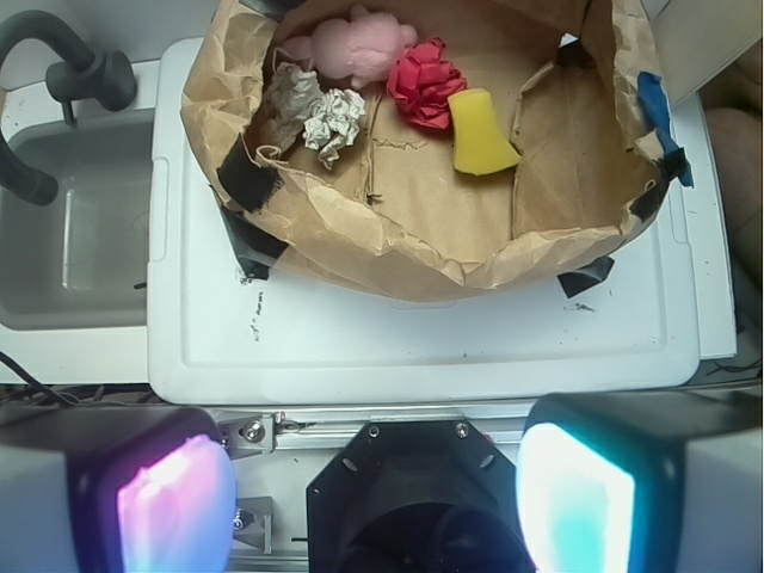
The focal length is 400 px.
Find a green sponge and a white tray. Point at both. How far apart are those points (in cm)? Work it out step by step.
Green sponge: at (482, 133), depth: about 25.8 cm
White tray: at (418, 346), depth: about 28.9 cm
Difference across the image: about 15.1 cm
Depth difference = 28.9 - 25.8 = 3.1 cm
Distance = sqrt(difference across the image^2 + depth difference^2) = sqrt(15.1^2 + 3.1^2) = 15.4 cm
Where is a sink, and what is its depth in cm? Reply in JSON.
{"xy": [73, 226], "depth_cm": 39.5}
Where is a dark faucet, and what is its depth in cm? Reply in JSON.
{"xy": [66, 78], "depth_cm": 29.5}
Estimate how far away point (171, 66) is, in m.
0.320
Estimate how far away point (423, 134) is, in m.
0.296
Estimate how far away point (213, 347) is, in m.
0.293
